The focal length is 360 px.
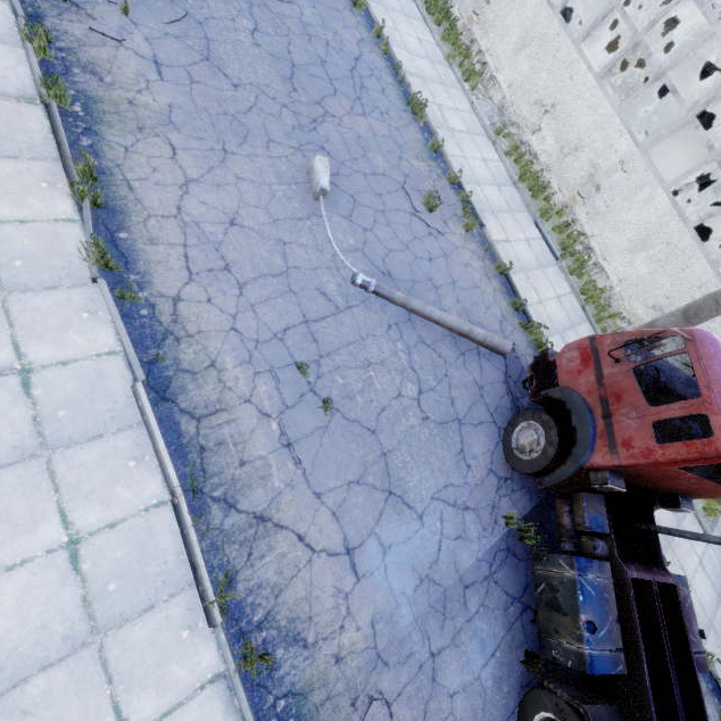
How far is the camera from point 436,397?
713 centimetres

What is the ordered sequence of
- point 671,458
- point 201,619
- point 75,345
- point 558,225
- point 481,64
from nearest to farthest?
1. point 201,619
2. point 75,345
3. point 671,458
4. point 558,225
5. point 481,64

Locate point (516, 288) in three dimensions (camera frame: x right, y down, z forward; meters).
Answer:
(4.17, -1.93, 9.69)

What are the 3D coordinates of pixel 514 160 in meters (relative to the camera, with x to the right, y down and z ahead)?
(5.36, -6.95, 12.64)

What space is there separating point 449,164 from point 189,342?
29.1 feet

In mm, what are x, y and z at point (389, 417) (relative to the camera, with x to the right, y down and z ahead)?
(511, 1011, 6421)

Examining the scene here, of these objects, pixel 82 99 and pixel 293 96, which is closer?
pixel 82 99

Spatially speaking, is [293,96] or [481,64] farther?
[481,64]

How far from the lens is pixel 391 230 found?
8209mm

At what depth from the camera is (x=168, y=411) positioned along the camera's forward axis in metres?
4.76

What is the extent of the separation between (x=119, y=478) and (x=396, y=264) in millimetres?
6170

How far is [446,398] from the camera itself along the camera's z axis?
7.25m

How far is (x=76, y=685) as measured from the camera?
11.6 ft

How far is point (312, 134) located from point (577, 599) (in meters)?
9.76

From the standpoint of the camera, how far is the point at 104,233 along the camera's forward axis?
512 centimetres

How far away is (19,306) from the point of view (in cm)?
436

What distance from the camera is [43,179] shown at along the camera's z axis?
16.4ft

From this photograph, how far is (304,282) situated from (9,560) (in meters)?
5.10

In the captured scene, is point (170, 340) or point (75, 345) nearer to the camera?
point (75, 345)

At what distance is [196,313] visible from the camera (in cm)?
538

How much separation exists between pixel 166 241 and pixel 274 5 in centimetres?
785

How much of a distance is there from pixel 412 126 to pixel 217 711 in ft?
40.9

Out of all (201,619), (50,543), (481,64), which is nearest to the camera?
(50,543)
